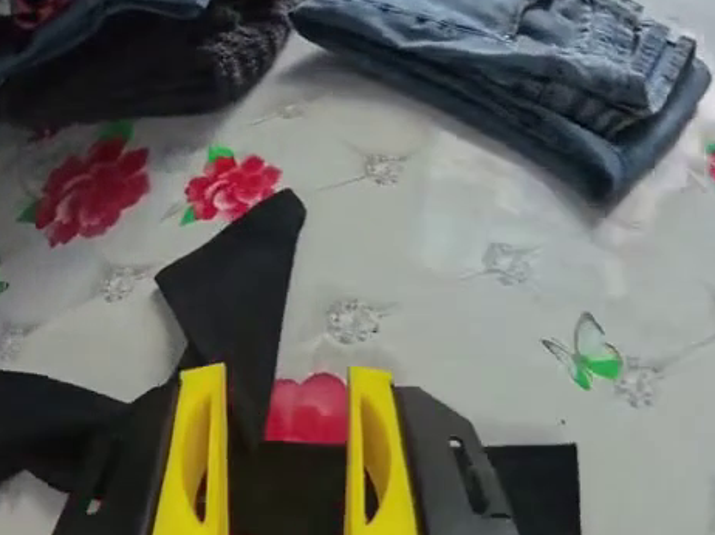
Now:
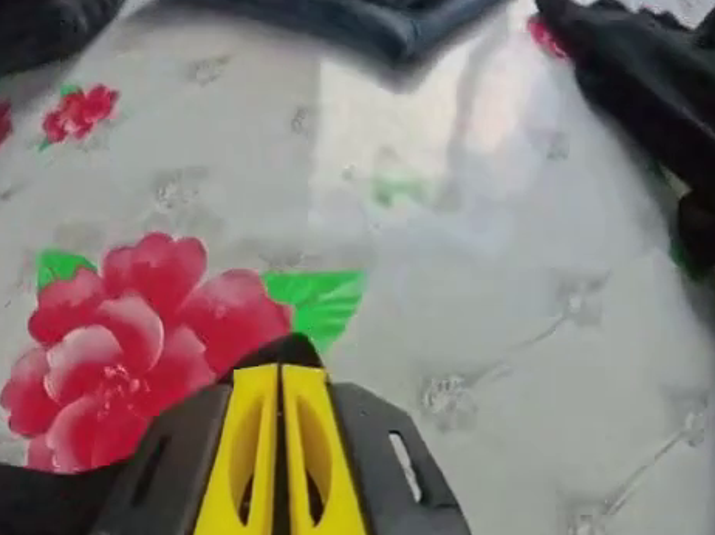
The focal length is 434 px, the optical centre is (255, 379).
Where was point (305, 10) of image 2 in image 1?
[497, 111]
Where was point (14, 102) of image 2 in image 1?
[152, 153]
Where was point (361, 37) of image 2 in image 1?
[559, 159]
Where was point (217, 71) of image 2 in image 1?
[396, 169]
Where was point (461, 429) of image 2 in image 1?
out of view
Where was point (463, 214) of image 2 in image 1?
[649, 403]
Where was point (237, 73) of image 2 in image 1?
[419, 176]
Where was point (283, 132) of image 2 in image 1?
[473, 267]
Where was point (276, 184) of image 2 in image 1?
[463, 335]
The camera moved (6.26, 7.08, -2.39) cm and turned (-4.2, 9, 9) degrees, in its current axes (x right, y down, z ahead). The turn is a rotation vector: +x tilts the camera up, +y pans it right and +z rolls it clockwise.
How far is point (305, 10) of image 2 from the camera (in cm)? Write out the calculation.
In image 1: (497, 111)
Lens distortion: too large to triangulate
Depth by eye ≈ 30.6 cm
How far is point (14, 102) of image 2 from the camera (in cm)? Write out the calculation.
In image 1: (152, 153)
Lens distortion: too large to triangulate
Depth by eye ≈ 34.9 cm
